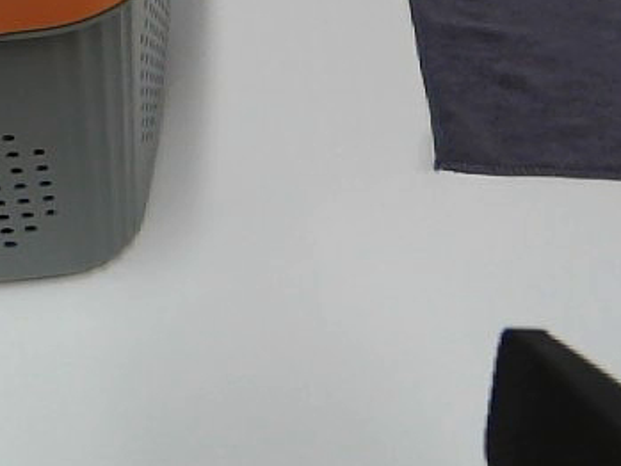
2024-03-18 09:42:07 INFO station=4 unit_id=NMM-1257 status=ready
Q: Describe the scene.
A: A plain white surface has a grey plastic container with small holes at the upper left, with something orange at its top. A dark bluish-purple cloth lies flat at the upper right. A blurry black shape, probably part of the gripper, juts in at the lower right.
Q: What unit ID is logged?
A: NMM-1257
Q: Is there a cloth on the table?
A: Yes, there is.
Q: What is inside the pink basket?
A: The basket is grey, not pink; something orange shows at its top.
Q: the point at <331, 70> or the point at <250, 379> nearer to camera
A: The point at <250, 379>.
